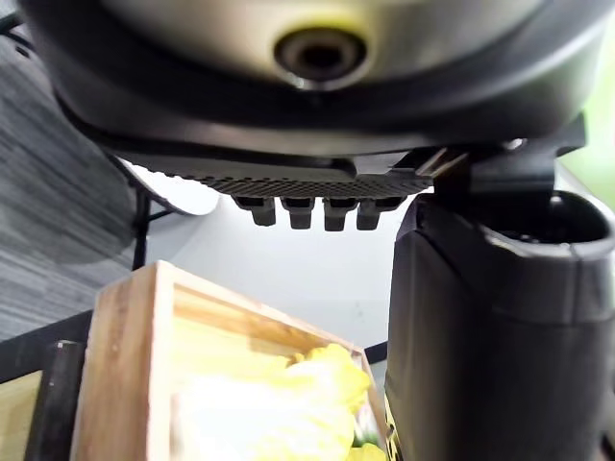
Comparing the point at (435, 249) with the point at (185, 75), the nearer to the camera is the point at (185, 75).
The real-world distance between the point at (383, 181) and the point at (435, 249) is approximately 0.02 meters.
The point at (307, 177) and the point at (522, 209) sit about 0.04 meters from each other.
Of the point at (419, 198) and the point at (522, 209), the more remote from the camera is the point at (419, 198).
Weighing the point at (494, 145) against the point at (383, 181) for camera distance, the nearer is the point at (494, 145).
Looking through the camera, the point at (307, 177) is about 0.07 meters away.
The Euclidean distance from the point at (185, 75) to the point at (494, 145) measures 0.05 meters.
